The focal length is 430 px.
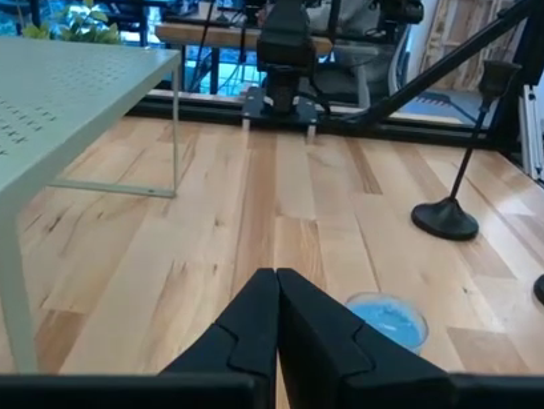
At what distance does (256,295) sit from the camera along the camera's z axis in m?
0.087

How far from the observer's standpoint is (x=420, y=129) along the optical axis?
774 millimetres

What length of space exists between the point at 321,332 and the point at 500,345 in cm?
33.0

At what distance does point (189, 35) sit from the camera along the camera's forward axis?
79.38 inches

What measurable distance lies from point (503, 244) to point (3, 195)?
1.589 ft

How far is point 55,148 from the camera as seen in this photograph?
18.5 centimetres

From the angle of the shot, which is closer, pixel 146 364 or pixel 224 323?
pixel 224 323

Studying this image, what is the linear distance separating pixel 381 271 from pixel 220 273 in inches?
5.98

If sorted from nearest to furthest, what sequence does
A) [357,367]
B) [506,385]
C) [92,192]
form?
1. [506,385]
2. [357,367]
3. [92,192]

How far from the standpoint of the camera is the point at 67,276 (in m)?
0.350

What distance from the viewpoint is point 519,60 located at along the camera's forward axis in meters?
0.709

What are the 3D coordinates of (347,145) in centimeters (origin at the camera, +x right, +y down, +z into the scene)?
(12.3, -9.6, 72.2)

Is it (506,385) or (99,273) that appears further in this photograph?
(99,273)

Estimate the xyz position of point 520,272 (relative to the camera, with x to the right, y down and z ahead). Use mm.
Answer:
(243, 67, 438)

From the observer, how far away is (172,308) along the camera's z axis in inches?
13.13

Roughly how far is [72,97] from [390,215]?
37.5 cm

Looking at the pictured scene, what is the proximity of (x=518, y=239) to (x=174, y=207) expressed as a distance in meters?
0.383

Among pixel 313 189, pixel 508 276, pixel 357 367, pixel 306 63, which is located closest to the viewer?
pixel 357 367

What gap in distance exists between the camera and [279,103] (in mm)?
752

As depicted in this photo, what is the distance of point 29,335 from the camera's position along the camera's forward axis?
171 millimetres

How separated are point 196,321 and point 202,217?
159mm

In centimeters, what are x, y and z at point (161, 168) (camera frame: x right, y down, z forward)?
(-14.8, -4.8, 56.6)
